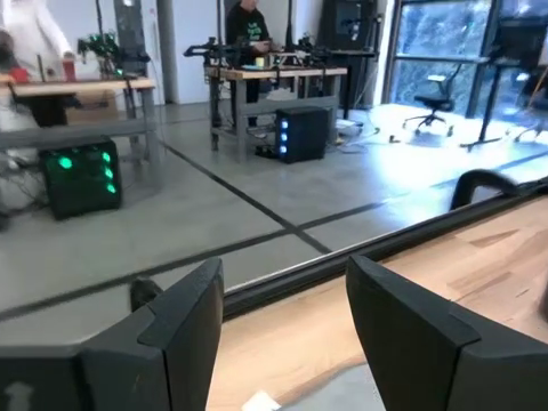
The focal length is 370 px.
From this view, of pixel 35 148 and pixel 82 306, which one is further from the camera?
pixel 35 148

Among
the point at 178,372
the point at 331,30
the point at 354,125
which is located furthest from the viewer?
the point at 354,125

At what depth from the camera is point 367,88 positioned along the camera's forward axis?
5.352m

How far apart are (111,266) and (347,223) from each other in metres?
1.439

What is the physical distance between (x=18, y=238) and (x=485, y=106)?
4.887m

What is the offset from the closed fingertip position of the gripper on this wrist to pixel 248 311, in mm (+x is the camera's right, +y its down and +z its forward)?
(-29, 87, 262)

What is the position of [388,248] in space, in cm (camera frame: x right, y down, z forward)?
(14.5, 5.5, 48.2)

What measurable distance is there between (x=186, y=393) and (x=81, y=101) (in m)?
3.228

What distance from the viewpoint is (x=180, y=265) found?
1942 mm

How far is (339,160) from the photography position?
3637mm

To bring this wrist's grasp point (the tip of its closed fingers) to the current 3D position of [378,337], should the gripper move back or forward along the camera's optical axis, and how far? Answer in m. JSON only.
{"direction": "back", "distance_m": 0.024}

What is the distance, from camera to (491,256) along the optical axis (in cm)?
49.3

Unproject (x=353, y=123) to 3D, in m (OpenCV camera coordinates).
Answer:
(0.948, -0.984, 4.545)

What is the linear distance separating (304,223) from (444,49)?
3762 millimetres

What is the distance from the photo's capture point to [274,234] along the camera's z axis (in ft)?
7.371

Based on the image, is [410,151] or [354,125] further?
[354,125]

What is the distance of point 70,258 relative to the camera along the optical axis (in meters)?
1.982

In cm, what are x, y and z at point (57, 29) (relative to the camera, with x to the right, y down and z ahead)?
(-156.4, -127.5, 255.9)

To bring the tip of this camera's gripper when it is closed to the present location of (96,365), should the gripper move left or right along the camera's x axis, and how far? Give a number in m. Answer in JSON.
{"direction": "left", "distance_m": 0.021}

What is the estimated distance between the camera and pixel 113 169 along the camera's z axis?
2.527 metres

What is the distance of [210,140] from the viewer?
4.288 meters

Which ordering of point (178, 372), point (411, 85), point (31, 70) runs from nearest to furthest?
point (178, 372) < point (31, 70) < point (411, 85)

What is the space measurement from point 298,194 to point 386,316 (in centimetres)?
275.8

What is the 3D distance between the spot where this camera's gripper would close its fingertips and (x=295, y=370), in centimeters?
23.0

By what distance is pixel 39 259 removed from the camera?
77.19 inches

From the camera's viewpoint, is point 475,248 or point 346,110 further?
point 346,110

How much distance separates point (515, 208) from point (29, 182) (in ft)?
9.354
